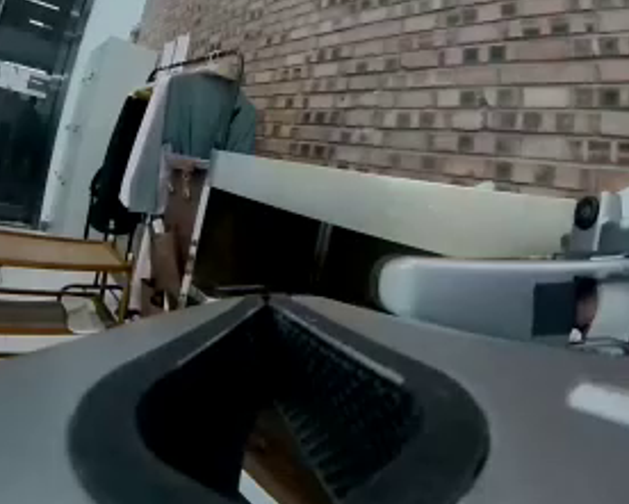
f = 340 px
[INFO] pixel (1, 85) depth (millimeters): 2139
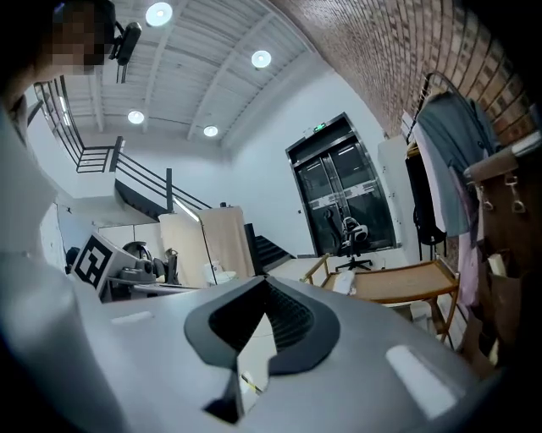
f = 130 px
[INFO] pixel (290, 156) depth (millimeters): 3583
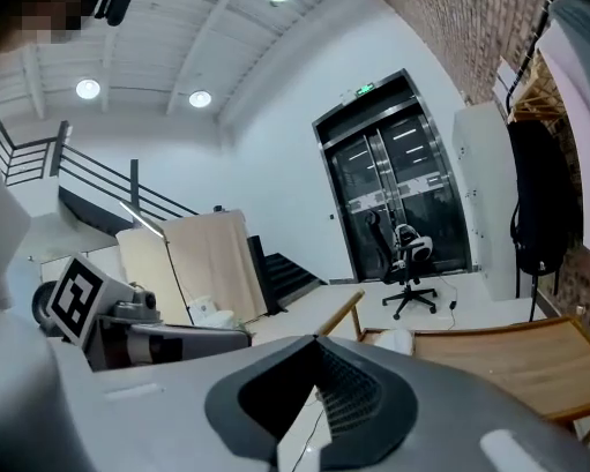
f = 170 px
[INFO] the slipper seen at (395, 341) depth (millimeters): 370
